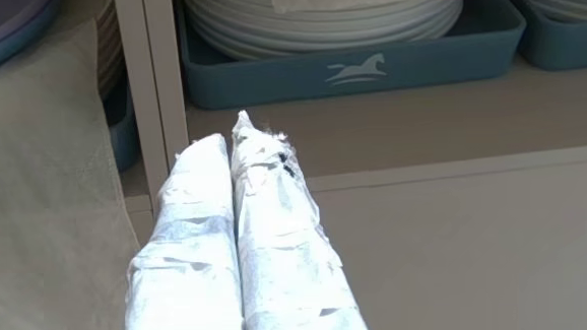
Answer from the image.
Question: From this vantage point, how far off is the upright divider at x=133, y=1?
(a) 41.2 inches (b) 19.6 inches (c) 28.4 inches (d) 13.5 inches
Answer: d

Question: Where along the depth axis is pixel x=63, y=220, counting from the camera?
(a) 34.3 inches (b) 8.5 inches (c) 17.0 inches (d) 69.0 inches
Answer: c

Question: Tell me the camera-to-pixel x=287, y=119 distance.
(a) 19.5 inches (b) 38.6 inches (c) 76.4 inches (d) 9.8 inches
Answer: a

